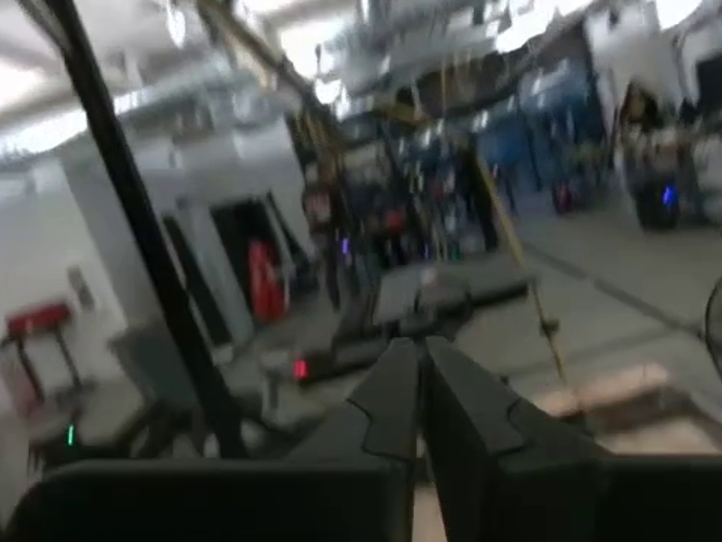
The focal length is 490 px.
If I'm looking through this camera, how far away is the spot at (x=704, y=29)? 4.60 m
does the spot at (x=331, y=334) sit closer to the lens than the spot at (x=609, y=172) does yes
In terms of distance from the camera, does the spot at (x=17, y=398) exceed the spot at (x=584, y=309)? yes
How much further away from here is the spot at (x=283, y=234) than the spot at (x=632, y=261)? 0.99 m
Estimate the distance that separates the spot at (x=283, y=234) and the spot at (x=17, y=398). 3.29 m
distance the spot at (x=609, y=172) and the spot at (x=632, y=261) 1.74 m
